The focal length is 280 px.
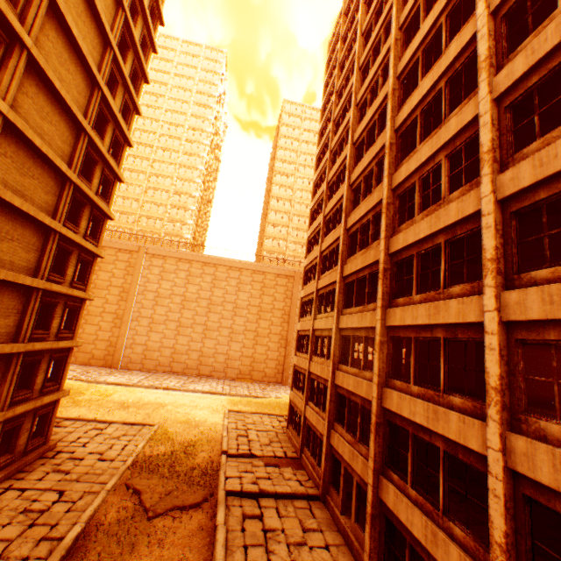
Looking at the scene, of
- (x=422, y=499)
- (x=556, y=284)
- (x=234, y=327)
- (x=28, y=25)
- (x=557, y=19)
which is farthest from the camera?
(x=234, y=327)

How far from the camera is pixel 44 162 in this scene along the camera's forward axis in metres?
13.5

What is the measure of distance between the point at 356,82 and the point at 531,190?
17.7 metres

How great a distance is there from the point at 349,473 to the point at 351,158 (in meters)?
19.7

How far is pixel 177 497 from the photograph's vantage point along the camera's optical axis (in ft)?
43.4

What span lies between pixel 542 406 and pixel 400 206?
10.1m

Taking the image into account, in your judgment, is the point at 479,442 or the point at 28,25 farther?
the point at 28,25

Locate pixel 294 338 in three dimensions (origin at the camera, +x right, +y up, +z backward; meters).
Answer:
(2.21, -9.49, -45.69)

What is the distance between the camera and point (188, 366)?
138 ft

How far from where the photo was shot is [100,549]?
9977mm

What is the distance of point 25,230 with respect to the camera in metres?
13.0

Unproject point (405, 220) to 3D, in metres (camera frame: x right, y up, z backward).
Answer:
(5.05, 2.43, -11.34)

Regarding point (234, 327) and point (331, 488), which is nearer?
point (331, 488)

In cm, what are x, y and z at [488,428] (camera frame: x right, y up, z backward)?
(463, -329, -624)

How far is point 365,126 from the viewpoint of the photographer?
16.9m

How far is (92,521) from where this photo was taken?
11.7 metres

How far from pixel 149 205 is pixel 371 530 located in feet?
192

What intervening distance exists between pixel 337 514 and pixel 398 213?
13.8 meters

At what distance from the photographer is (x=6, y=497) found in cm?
1236

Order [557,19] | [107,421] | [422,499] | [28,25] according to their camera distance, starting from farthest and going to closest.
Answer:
[107,421] > [28,25] > [422,499] > [557,19]

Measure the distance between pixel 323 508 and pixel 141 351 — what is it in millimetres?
35874

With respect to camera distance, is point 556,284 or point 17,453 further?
point 17,453

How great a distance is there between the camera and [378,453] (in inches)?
407
